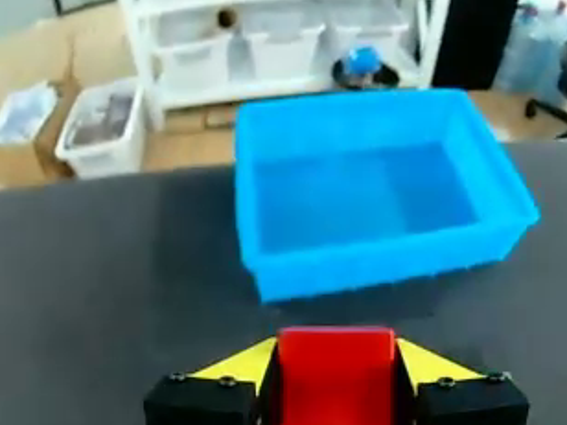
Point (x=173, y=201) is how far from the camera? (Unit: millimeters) Approx. 376 mm.
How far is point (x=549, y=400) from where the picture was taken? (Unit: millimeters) Approx. 230 mm.
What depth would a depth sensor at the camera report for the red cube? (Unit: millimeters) Approx. 108 mm.
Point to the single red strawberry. No single red strawberry visible.
